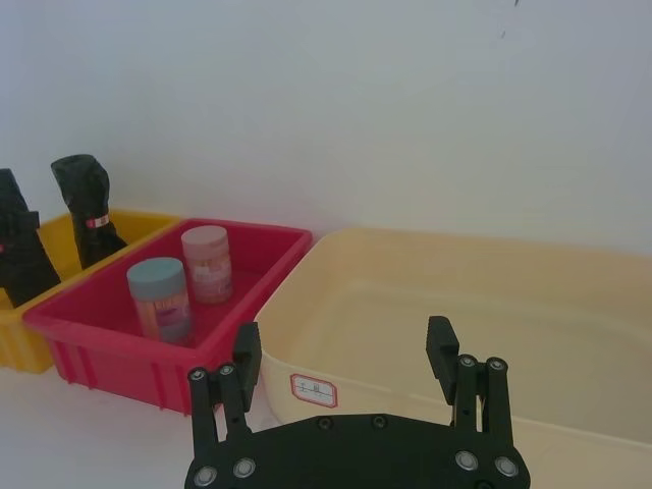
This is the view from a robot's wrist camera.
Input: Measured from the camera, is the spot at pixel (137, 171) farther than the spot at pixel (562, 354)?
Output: yes
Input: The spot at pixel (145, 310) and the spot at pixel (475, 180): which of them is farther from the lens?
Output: spot at pixel (475, 180)
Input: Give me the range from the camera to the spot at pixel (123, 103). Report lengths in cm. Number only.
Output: 50.5
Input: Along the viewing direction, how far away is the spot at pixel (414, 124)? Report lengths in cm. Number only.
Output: 41.5
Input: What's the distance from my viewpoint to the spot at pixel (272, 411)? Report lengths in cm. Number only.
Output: 29.6
